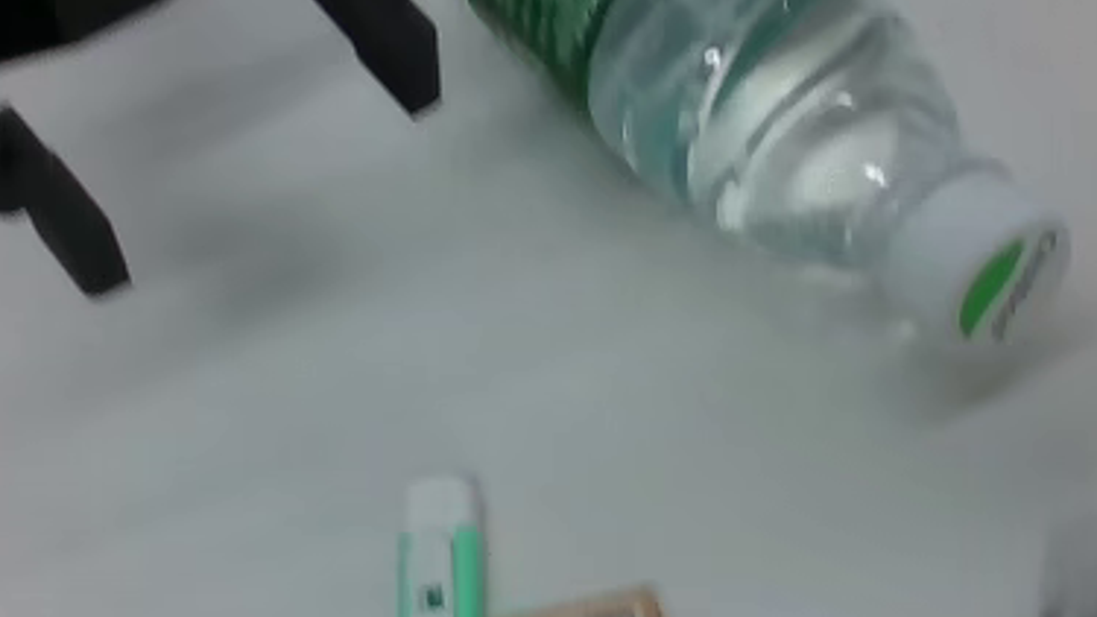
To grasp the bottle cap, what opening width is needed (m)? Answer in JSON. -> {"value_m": 0.029}
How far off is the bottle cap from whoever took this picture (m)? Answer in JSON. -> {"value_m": 0.314}
